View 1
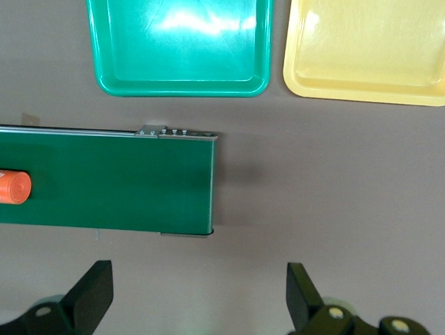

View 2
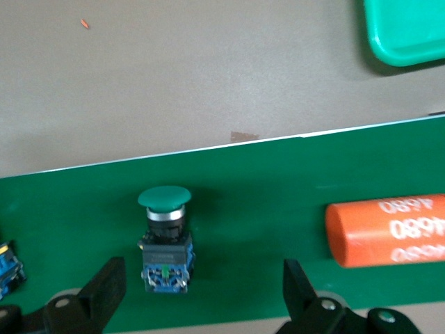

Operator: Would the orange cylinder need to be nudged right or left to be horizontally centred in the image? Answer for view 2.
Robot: left
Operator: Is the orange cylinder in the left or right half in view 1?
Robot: left
